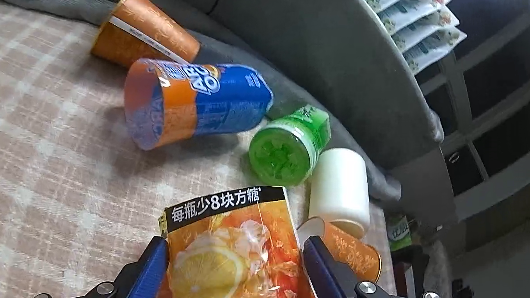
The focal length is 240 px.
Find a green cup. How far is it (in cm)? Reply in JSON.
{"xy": [284, 148], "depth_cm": 21.3}
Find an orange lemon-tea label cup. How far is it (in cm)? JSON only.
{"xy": [241, 285], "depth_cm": 9.4}
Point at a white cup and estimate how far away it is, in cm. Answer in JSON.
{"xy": [339, 187], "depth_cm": 23.7}
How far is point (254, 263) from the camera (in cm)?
9.9
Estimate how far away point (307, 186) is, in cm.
29.3
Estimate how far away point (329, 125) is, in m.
0.285
